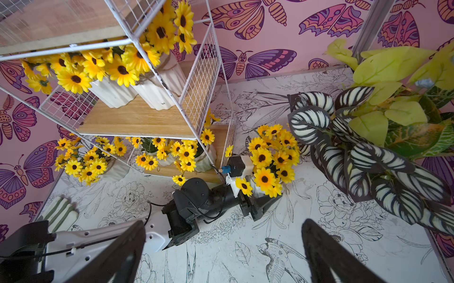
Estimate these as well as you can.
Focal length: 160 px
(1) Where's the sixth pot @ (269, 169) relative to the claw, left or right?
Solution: right
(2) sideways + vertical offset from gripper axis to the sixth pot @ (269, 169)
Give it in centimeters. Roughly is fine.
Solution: right: 8 cm, down: 9 cm
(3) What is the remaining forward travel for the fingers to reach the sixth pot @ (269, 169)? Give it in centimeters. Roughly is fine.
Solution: 17 cm
